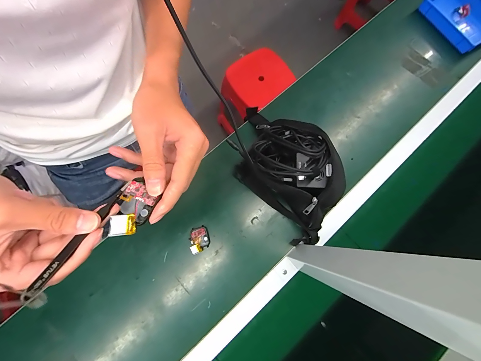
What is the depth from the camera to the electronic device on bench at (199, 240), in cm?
50.4
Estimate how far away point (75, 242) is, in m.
0.198
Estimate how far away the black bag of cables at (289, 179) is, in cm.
48.7
